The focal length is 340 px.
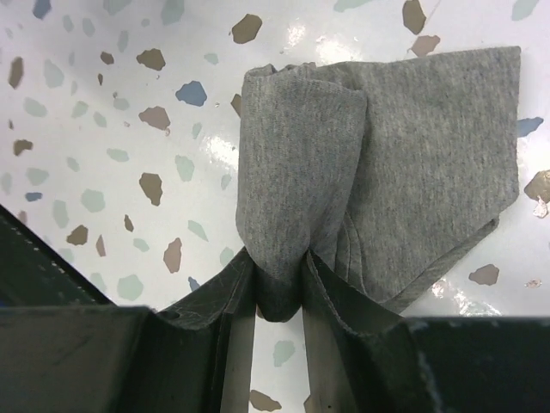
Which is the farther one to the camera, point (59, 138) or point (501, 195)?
point (59, 138)

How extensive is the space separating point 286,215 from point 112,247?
14.0cm

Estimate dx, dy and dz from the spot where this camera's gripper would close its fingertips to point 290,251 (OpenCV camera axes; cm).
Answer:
(0.5, -0.4, -2.9)

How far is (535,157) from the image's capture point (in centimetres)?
12.7

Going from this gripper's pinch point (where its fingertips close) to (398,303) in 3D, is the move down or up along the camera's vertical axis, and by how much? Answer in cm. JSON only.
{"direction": "down", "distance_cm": 2.2}

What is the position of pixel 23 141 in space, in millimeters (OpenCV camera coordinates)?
(-172, -47, 223)

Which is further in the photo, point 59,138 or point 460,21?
point 59,138

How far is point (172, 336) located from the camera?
0.042 m

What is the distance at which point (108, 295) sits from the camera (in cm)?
21.2

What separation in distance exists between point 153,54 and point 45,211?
0.427 ft

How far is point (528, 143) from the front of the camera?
12.8 cm

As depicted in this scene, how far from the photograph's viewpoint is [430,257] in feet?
0.452

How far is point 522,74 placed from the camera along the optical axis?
0.412ft

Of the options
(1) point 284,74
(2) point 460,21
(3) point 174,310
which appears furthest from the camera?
(2) point 460,21

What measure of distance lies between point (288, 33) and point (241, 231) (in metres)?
0.095

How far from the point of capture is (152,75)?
0.596 feet

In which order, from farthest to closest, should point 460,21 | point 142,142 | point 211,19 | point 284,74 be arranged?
1. point 142,142
2. point 211,19
3. point 460,21
4. point 284,74

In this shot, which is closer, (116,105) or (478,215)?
(478,215)

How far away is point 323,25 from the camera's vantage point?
0.486ft

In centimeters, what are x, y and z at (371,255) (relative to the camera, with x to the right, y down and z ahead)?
(3.9, 1.9, 14.6)

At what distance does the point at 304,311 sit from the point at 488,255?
0.258 feet

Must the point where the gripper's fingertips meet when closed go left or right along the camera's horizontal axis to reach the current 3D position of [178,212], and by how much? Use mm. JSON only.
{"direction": "left", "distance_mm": 56}

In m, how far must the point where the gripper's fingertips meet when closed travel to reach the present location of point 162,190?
0.082

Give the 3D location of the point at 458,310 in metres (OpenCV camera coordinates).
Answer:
(0.075, 0.042, 0.143)

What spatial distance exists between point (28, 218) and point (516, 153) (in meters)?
0.283

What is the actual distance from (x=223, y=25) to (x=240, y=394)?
0.524 feet

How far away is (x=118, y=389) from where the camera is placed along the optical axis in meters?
0.032
